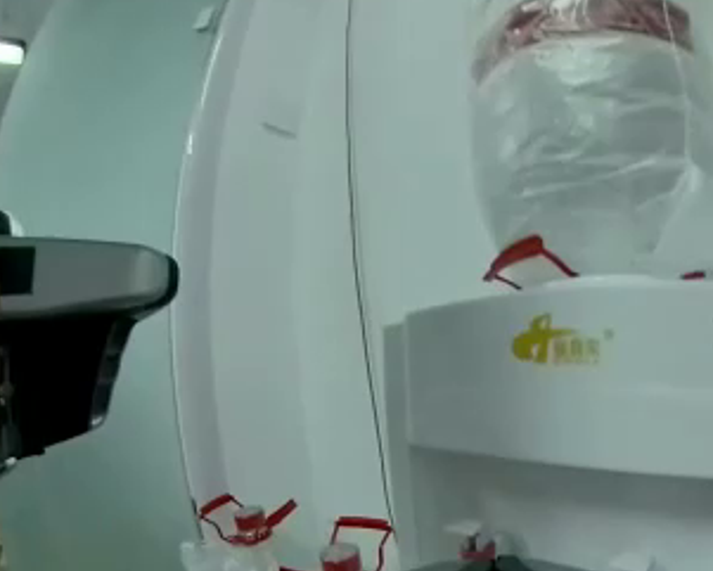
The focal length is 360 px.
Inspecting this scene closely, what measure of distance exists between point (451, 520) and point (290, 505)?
0.528 meters

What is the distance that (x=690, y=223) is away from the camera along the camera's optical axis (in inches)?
7.82

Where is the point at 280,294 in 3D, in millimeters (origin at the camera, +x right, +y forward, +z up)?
(-195, 978, -22)

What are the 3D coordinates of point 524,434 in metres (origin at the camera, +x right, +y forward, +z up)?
(0.099, 0.188, -0.090)

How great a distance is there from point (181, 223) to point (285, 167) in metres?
0.315

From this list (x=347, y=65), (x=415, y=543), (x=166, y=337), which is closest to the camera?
(x=415, y=543)

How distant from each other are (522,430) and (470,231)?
447 mm

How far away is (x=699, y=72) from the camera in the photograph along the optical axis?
0.201m

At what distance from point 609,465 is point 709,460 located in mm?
57

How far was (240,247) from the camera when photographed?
948mm

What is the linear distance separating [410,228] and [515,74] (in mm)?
424

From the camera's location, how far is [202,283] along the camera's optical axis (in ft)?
2.906

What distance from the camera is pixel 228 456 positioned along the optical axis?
0.824m

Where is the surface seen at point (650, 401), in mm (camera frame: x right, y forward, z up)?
(152, 137, -56)

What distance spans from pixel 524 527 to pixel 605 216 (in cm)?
25.1

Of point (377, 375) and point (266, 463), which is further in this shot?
point (266, 463)

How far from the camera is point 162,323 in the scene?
0.856 m

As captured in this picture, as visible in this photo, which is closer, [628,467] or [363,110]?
[628,467]

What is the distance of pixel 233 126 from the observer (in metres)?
0.980

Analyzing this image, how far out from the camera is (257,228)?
97.8cm

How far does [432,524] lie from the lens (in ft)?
0.795

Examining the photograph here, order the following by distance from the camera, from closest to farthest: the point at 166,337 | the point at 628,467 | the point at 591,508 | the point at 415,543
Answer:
the point at 628,467, the point at 591,508, the point at 415,543, the point at 166,337

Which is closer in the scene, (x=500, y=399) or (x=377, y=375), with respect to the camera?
(x=500, y=399)
